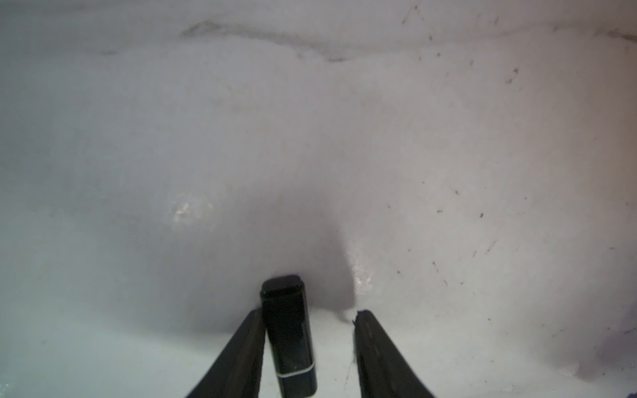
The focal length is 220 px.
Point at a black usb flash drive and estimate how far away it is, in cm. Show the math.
Pixel: (284, 303)
Opposite edges: (269, 340), (310, 334)
Size in the image = √((310 - 269)² + (340 - 334)²) = 41 px
Physical size ≈ 1.6 cm
Depth = focal length × physical size / size in the image = 220 × 1.6 / 41 = 8.6 cm
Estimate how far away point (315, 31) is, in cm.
6.8
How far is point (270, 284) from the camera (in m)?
0.09
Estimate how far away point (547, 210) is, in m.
0.10
